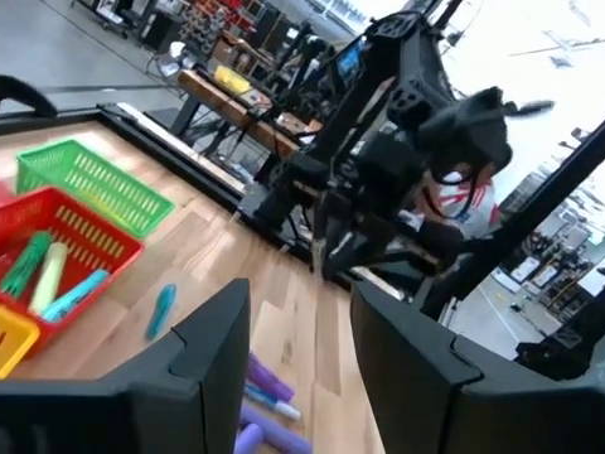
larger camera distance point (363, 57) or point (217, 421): point (363, 57)
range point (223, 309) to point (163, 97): 184.3 inches
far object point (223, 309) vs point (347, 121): point (347, 121)
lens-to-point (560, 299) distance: 176.5 inches
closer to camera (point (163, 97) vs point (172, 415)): point (172, 415)
